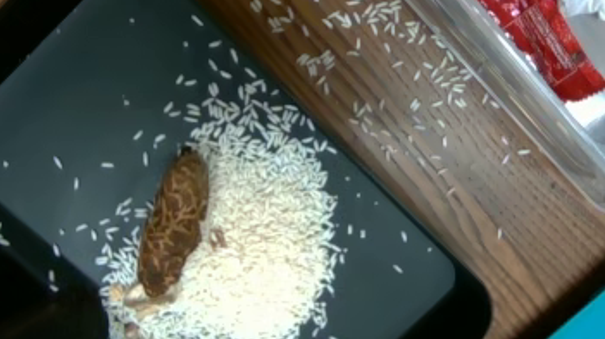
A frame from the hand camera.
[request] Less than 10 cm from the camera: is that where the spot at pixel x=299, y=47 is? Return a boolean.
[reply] False
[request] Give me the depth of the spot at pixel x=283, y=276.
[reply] 31.8 cm.
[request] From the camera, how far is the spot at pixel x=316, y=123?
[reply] 29.5 cm.
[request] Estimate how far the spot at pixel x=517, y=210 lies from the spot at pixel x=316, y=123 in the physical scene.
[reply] 12.4 cm.
